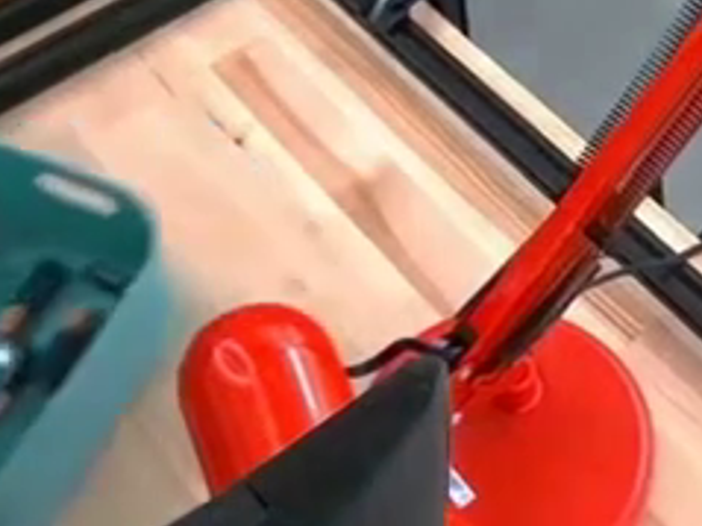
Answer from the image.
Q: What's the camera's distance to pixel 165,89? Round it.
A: 25 in
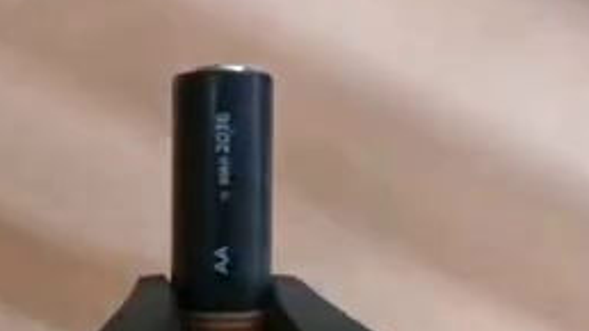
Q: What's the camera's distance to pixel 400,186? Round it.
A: 6 in
